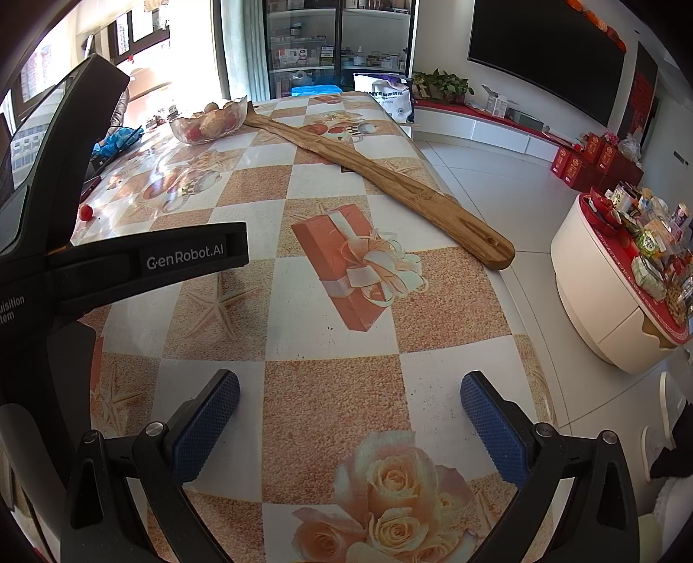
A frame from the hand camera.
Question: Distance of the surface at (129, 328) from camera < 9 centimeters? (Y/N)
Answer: N

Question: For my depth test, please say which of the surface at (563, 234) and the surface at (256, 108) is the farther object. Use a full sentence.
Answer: Of the surface at (563, 234) and the surface at (256, 108), the one farther from the camera is the surface at (563, 234).

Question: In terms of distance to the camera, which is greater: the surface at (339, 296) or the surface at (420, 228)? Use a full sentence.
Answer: Comparing how far the surface at (339, 296) and the surface at (420, 228) are from the camera, the farther is the surface at (420, 228).

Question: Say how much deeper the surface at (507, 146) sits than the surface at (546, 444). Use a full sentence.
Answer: Compared with the surface at (546, 444), the surface at (507, 146) is farther from the lens by 154.2 centimeters.

